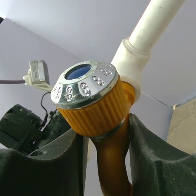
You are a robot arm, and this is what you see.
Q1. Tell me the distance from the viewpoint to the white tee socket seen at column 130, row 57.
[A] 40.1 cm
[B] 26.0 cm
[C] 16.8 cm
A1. C

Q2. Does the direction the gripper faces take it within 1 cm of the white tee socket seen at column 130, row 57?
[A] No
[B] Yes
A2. A

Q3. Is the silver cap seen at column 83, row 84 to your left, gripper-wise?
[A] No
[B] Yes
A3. B

